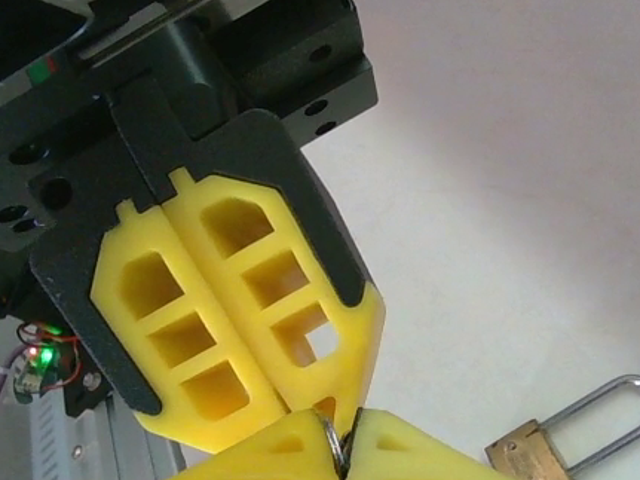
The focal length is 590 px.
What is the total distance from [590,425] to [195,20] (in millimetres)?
219

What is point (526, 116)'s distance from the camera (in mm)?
332

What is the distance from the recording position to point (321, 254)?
0.341ft

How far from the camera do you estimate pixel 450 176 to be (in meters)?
0.34

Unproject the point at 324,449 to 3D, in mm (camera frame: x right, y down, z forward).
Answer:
(1, 28, 78)

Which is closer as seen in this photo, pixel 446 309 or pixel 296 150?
pixel 296 150

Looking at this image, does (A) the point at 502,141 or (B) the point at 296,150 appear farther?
(A) the point at 502,141

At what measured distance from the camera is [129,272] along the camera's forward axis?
106 mm

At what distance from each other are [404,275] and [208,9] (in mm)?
239

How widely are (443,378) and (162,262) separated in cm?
20.9

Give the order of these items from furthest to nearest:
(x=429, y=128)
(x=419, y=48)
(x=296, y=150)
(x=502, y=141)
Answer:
1. (x=419, y=48)
2. (x=429, y=128)
3. (x=502, y=141)
4. (x=296, y=150)

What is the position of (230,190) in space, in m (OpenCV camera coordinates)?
(-0.016, -0.009, 0.103)

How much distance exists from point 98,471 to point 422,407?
0.800ft

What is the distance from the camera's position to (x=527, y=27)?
36.5cm

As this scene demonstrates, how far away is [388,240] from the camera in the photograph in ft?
1.15

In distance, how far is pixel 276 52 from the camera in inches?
4.92

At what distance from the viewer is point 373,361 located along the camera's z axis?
0.370 ft

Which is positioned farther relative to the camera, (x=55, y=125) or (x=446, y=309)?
(x=446, y=309)

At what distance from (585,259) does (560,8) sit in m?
0.18

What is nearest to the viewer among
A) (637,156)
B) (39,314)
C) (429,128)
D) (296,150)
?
(296,150)

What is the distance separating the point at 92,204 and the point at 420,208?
0.26 meters

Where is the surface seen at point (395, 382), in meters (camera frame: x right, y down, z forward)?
(0.039, 0.073, 0.300)

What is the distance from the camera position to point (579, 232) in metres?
0.28
